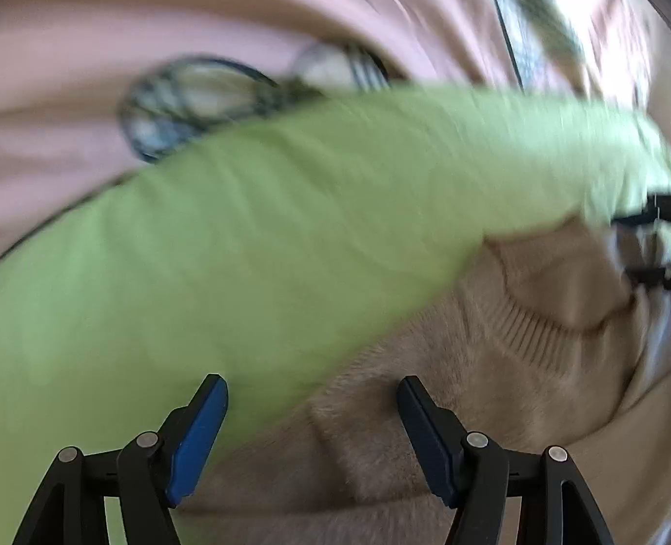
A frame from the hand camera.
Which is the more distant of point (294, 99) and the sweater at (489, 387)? point (294, 99)
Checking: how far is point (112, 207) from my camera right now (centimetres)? ~14.8 cm
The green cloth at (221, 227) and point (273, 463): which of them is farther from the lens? the green cloth at (221, 227)
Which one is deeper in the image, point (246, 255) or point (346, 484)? point (246, 255)
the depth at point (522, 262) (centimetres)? ~15.0 cm
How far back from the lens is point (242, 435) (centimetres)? ~10.8 cm
